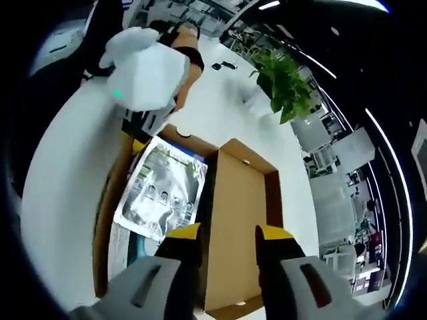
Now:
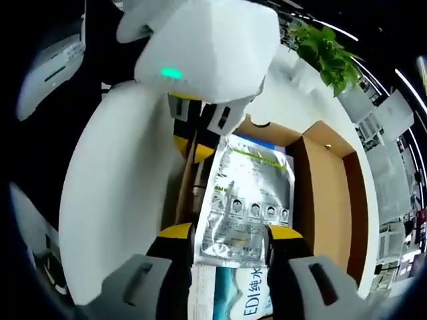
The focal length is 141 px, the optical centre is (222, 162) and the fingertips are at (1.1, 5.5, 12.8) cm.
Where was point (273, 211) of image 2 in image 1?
[179, 201]
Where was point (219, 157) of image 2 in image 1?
[147, 153]
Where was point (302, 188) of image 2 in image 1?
[211, 191]
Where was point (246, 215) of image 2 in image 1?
[157, 198]
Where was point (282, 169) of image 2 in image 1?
[194, 172]
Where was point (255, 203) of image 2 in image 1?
[165, 191]
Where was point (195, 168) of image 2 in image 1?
[131, 157]
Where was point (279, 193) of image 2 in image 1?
[187, 188]
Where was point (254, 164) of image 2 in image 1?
[170, 163]
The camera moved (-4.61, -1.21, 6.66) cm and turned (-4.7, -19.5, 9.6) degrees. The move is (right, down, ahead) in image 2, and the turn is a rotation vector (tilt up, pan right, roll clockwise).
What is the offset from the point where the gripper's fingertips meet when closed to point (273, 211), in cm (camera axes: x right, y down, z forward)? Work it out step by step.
In image 1: (179, 201)
Lens distortion: too large to triangulate
Depth ≈ 15.7 cm
Right of the camera ≈ 6.2 cm
Down from the camera ≈ 6.0 cm
From the fingertips = (right, down, depth) − fingertips = (6.2, 6.0, 15.7) − (1.1, 5.5, 12.8) = (5.1, 0.5, 2.9) cm
Between the fingers? no
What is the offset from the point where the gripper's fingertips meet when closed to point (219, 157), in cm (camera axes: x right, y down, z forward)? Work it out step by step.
In image 1: (147, 153)
Lens distortion: too large to triangulate
Depth ≈ 16.8 cm
Right of the camera = (x − centre x) × depth ÷ focal length = (219 − 222) × 16.8 ÷ 141 = -0.4 cm
Down from the camera = (y − centre y) × depth ÷ focal length = (157 − 162) × 16.8 ÷ 141 = -0.6 cm
From the fingertips = (right, down, depth) − fingertips = (-0.4, -0.6, 16.8) − (1.1, 5.5, 12.8) = (-1.5, -6.1, 4.0) cm
Between the fingers? no
